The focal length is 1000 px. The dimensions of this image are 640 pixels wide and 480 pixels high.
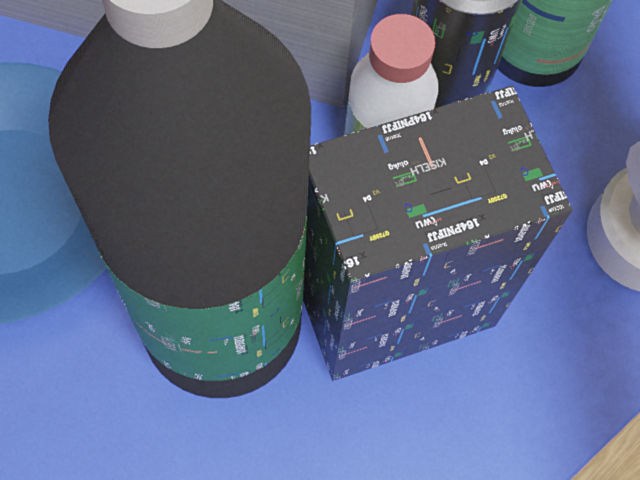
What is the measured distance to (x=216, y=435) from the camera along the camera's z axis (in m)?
0.527

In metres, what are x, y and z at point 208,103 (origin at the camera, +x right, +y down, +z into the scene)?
(-0.033, -0.040, 0.292)

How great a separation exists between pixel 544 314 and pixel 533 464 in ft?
0.275

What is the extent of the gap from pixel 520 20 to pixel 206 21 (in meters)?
0.330

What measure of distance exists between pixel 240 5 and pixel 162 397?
214 mm

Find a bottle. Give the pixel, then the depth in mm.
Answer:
[192, 183], 307 mm

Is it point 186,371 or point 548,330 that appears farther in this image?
point 548,330

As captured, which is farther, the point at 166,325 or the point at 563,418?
the point at 563,418

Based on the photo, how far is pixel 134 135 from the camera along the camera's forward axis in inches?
11.66

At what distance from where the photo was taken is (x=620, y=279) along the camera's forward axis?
0.558 meters

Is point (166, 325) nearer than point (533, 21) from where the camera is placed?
Yes

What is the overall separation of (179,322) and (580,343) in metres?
0.248

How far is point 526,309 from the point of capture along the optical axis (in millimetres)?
559

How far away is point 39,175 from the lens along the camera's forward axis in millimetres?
575

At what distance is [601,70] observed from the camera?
619 mm

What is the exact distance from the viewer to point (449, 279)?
0.435 meters

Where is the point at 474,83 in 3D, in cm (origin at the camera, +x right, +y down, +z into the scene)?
(8.3, -8.5, 53.9)

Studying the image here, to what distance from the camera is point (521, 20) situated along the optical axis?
563 millimetres
